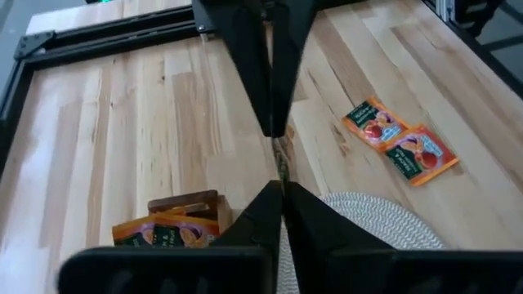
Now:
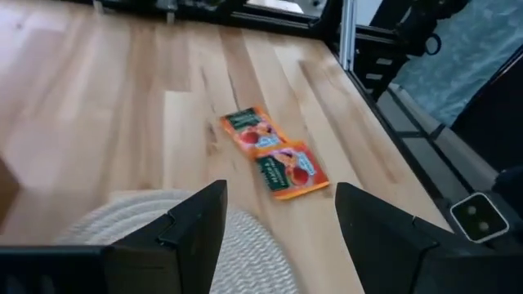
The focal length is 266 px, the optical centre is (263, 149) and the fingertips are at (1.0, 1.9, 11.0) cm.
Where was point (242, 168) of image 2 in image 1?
[375, 162]
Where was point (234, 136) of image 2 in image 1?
[359, 134]
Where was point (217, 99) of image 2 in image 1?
[331, 98]
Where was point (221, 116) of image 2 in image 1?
[343, 117]
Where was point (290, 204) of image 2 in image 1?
[426, 186]
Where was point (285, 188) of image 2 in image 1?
[419, 173]
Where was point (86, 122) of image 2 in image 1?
[243, 149]
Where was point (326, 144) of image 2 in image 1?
[445, 120]
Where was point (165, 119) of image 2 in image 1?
[299, 132]
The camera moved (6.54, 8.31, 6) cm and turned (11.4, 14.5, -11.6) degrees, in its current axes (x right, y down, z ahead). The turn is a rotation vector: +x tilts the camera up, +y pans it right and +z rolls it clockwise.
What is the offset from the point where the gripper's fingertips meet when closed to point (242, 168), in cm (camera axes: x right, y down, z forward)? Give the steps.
Match in image 1: (375, 162)
Lens distortion: small
Corrected for the turn = (375, 162) rotated by (-11.4, -14.5, 11.6) degrees = (295, 229)
Shift in y = 229 - 168 = 61 px
Pixels from centre = 229 - 149 = 80 px
Depth = (focal length * move down - pixels from centre * move ahead) / shift = (266 * 8.31 - 80 * 6) / 61 = (2210.46 - 480) / 61 = 1730.46 / 61 = 28.4 cm
Right of the camera = (x - centre x) * depth / focal length = (242 - 263) * 28.4 / 266 = -2.2 cm
Down from the camera = (y - centre y) * depth / focal length = (168 - 149) * 28.4 / 266 = 2.0 cm
From the fingertips = (right, down, depth) - fingertips = (-2.2, 2.0, 28.4) - (1.0, 1.9, 11.0) = (-3.2, 0.1, 17.4) cm
Between the fingers? no
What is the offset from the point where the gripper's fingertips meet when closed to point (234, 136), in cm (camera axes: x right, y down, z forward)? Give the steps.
Match in image 1: (359, 134)
Lens distortion: small
Corrected for the turn = (359, 134) rotated by (-11.4, -14.5, 11.6) degrees = (285, 199)
Shift in y = 199 - 136 = 63 px
Pixels from centre = 199 - 149 = 50 px
Depth = (focal length * move down - pixels from centre * move ahead) / shift = (266 * 8.31 - 50 * 6) / 63 = (2210.46 - 300) / 63 = 1910.46 / 63 = 30.3 cm
Right of the camera = (x - centre x) * depth / focal length = (234 - 263) * 30.3 / 266 = -3.3 cm
Down from the camera = (y - centre y) * depth / focal length = (136 - 149) * 30.3 / 266 = -1.5 cm
From the fingertips = (right, down, depth) - fingertips = (-3.3, -1.5, 30.3) - (1.0, 1.9, 11.0) = (-4.3, -3.4, 19.3) cm
Between the fingers? no
